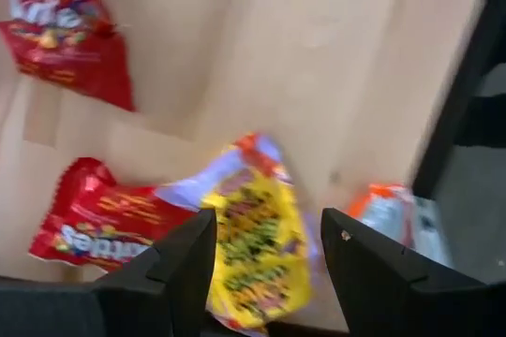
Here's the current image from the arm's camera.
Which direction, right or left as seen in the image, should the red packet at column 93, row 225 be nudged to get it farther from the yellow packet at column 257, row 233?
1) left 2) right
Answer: 1
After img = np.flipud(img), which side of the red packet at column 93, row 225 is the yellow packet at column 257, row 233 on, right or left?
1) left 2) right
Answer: 2
